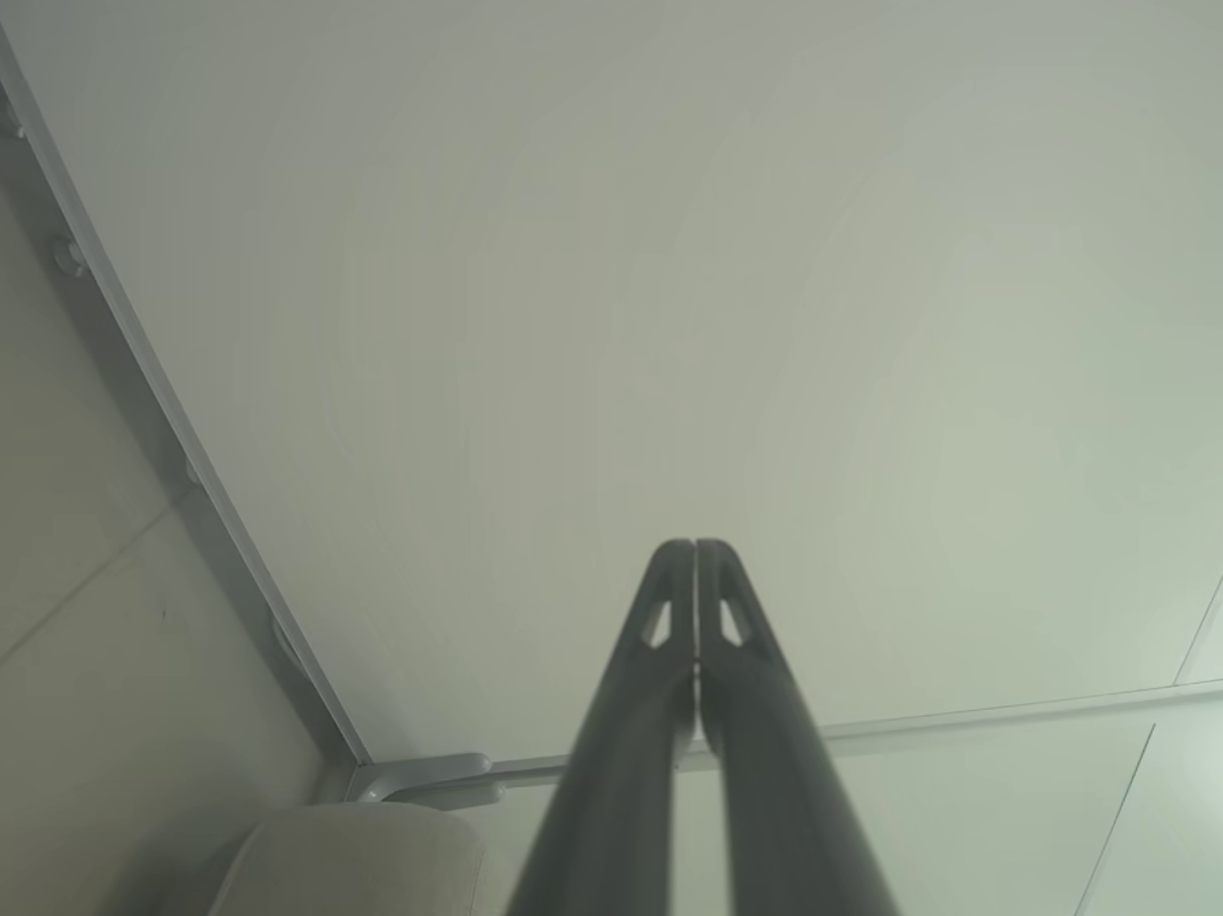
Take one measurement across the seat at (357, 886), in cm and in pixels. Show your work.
True span ≈ 22.5 cm
Edges: (220, 886), (479, 886)
Apparent span = 479 - 220 = 259 px
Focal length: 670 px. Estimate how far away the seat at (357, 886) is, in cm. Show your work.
Depth = focal length · true span / apparent span = 670 · 22.5 / 259 = 58.2 cm
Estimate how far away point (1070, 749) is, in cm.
101.2
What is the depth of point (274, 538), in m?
0.723
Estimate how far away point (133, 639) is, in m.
0.640
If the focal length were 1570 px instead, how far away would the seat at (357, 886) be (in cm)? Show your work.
Depth = focal length · true span / apparent span = 1570 · 22.5 / 259 = 136.4 cm
